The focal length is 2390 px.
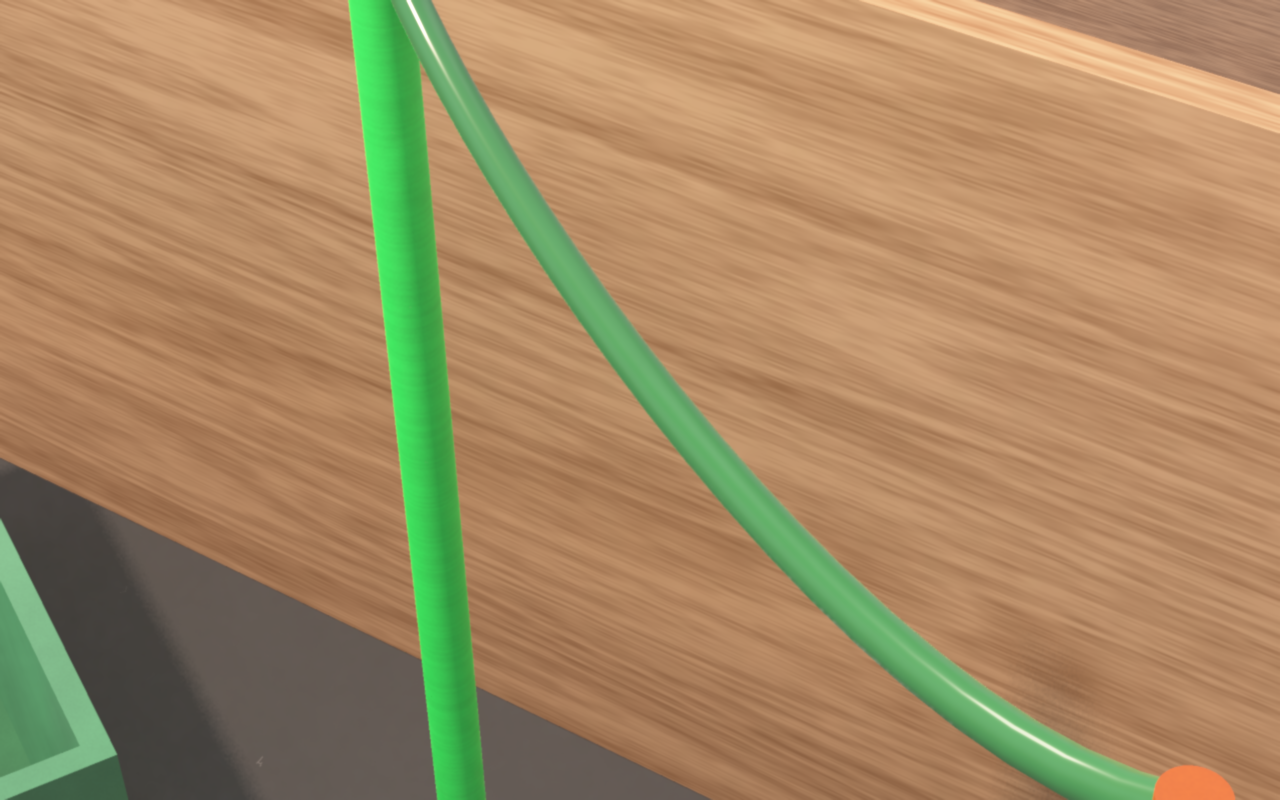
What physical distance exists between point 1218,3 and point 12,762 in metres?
2.068

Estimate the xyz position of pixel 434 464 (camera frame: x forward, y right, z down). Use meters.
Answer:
(0.713, -0.061, 0.019)

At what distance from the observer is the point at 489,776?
951 millimetres

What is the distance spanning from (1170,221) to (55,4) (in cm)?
52.1

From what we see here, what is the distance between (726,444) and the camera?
50.7 centimetres

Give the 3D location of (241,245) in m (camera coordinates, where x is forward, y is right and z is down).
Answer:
(1.087, -0.181, -0.070)

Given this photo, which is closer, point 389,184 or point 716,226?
point 389,184

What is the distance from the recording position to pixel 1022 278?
844 millimetres

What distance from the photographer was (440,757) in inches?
31.74

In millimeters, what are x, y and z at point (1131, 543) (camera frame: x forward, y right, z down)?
(892, 184, 54)

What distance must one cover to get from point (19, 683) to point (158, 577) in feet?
0.547

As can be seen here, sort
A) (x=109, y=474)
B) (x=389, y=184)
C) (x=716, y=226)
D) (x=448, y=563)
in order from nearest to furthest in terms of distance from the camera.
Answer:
1. (x=389, y=184)
2. (x=448, y=563)
3. (x=716, y=226)
4. (x=109, y=474)

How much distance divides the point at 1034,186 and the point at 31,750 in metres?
0.440

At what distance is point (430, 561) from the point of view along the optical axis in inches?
29.15

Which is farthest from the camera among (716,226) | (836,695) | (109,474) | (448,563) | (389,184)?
(109,474)

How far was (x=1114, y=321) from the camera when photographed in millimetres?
833

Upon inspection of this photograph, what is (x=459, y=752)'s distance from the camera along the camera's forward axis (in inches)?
31.59

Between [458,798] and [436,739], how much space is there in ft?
0.097

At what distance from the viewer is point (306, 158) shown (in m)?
1.024

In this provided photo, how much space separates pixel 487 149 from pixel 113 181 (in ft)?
1.916

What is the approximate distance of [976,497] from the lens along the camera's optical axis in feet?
3.027

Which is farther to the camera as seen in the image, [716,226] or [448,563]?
[716,226]

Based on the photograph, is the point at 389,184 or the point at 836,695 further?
the point at 836,695
